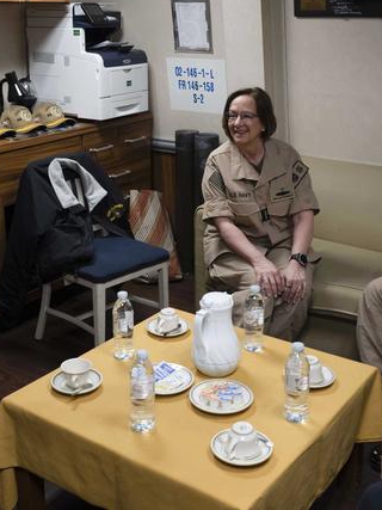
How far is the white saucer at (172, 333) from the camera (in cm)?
238.9
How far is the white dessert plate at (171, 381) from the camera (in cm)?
204.3
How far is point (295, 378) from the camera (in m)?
1.880
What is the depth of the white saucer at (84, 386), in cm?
202.3
